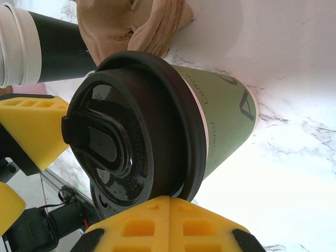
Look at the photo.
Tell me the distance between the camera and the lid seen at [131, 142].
That's 3.4 inches.
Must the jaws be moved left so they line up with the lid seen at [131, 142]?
Yes.
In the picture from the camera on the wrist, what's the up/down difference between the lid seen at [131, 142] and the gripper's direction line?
Approximately 1.2 inches up.
